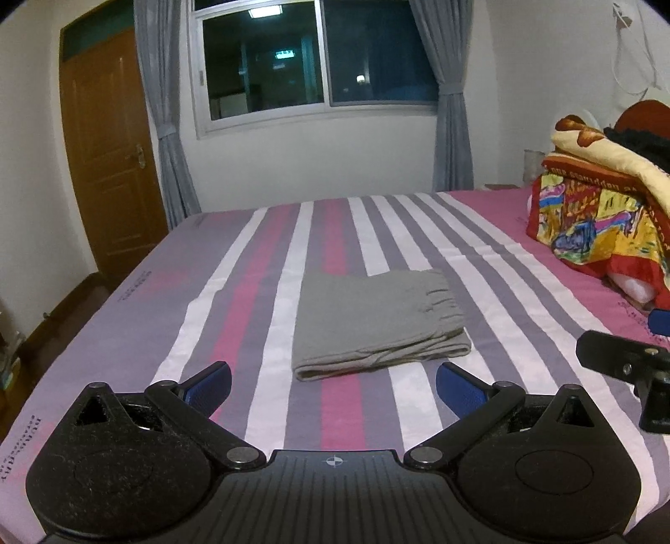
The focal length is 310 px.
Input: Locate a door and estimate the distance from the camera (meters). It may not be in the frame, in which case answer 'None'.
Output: (109, 159), 1.67 metres
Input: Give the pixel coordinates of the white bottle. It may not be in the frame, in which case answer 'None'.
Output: None
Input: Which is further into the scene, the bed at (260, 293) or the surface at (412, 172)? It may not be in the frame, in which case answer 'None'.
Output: The surface at (412, 172)
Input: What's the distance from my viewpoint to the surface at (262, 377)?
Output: 0.46 metres
